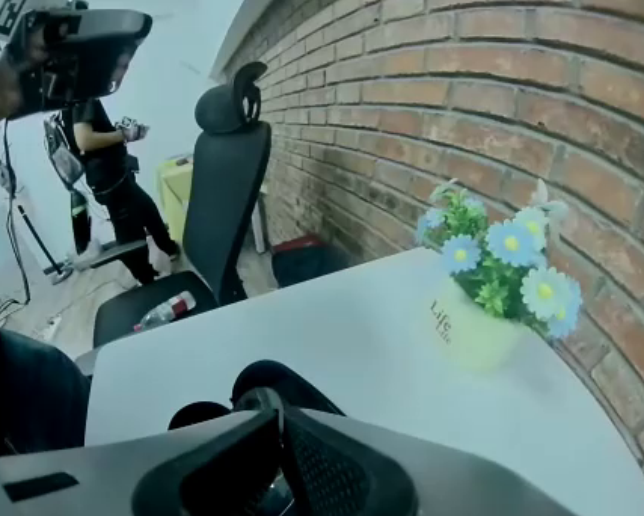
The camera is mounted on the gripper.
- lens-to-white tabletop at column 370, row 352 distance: 9.8 inches.
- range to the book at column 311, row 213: Not in the image.
